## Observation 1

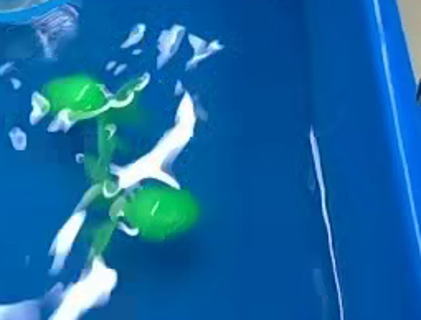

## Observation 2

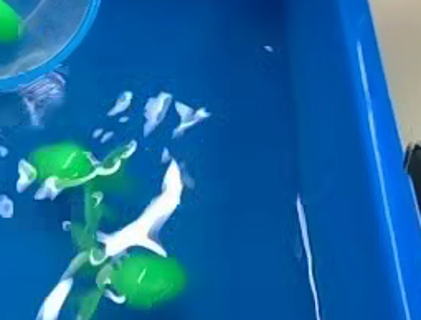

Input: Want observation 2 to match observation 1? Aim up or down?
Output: down
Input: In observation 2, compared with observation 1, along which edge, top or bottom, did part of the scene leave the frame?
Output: bottom
